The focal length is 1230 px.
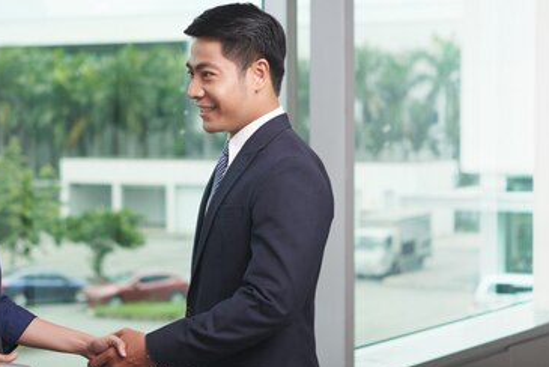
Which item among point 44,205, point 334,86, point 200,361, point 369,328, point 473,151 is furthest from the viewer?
point 44,205

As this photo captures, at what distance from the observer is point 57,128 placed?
8636 millimetres

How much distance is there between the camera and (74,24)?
28.2 feet

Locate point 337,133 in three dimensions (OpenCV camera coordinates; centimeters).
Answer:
(24, -19, 470)

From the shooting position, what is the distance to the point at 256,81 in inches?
96.8

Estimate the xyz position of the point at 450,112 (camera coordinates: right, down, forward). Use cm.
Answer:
(95, -39, 673)

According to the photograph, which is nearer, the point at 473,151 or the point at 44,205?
the point at 473,151

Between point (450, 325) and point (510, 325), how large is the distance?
0.98 feet

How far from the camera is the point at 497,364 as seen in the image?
5.74 meters

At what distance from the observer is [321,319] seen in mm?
4828

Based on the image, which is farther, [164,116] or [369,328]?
[164,116]

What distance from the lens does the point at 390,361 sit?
515 cm

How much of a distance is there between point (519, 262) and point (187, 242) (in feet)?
8.99

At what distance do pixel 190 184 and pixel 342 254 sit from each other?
419 cm

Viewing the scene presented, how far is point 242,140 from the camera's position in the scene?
246 centimetres

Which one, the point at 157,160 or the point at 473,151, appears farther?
the point at 157,160

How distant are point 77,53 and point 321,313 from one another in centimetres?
466

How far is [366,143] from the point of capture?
242 inches

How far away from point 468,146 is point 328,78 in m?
2.27

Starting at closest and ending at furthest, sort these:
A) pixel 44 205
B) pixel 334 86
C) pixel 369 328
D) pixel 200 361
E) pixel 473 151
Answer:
1. pixel 200 361
2. pixel 334 86
3. pixel 369 328
4. pixel 473 151
5. pixel 44 205

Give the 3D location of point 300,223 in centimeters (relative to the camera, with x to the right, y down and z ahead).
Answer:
(5, 8, 232)

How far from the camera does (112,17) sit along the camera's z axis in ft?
28.8

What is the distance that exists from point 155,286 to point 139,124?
1.20m
